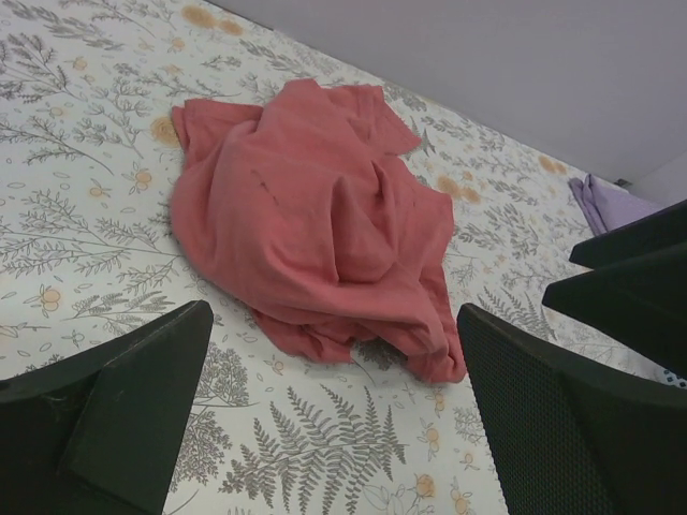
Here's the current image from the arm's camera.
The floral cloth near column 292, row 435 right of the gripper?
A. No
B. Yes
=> A. No
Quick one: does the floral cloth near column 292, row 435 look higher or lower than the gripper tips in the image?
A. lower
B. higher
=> A. lower
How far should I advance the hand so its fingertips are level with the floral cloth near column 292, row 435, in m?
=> 0.022 meters
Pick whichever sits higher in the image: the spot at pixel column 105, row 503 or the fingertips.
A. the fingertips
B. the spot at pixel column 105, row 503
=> A. the fingertips
